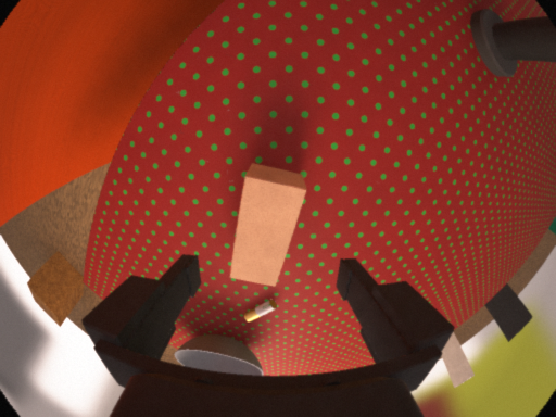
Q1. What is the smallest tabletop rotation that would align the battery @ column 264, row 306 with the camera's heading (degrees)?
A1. 46°

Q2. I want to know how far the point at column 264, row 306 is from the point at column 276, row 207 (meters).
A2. 0.16 meters

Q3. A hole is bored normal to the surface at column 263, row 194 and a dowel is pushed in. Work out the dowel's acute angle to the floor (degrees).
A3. 90°

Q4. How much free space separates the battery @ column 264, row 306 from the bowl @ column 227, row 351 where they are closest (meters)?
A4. 0.06 meters

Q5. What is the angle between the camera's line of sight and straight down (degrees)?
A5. 26°

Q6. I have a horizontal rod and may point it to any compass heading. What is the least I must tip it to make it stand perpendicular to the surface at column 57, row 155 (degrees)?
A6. 0°

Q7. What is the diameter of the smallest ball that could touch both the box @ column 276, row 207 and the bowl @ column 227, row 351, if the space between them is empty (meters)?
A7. 0.16 meters

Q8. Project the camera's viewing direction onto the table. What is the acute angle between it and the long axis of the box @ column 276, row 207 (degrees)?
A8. 11°

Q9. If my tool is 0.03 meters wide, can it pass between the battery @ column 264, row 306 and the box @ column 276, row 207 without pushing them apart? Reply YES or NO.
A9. YES

